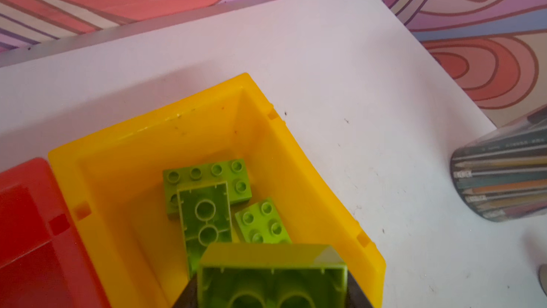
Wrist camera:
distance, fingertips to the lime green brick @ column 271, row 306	10 millimeters
